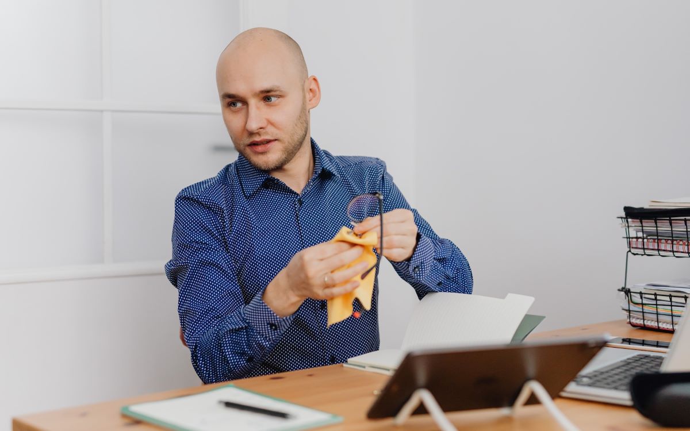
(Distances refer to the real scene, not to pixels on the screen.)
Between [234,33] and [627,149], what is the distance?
3.94ft

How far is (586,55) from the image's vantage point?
7.07 ft

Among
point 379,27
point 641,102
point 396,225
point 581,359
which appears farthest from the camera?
point 379,27

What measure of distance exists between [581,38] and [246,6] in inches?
39.0

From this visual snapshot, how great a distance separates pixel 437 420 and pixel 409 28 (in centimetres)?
210

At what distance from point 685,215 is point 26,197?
162cm

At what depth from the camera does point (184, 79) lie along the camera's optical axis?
7.47 ft

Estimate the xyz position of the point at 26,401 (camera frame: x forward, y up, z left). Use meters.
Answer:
(1.94, -0.48, 0.82)

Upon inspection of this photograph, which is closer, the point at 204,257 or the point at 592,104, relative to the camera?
the point at 204,257

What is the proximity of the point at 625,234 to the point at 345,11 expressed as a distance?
4.05 feet

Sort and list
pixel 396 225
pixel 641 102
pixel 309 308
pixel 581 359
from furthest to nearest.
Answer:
1. pixel 641 102
2. pixel 309 308
3. pixel 396 225
4. pixel 581 359

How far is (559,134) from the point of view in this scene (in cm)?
223

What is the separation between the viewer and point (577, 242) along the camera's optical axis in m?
2.18

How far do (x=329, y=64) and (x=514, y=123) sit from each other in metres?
0.66

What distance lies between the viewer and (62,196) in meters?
2.07

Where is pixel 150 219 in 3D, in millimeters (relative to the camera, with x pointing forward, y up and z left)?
(2197, -11, 563)

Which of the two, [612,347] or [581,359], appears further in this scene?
[612,347]

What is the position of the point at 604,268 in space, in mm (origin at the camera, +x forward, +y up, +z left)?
(2100, -148, -720)

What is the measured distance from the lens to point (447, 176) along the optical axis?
2623 mm

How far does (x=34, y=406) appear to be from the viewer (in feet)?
6.42

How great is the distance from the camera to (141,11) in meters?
2.17

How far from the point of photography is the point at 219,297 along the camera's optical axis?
4.99 feet

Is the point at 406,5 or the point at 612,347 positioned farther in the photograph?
the point at 406,5
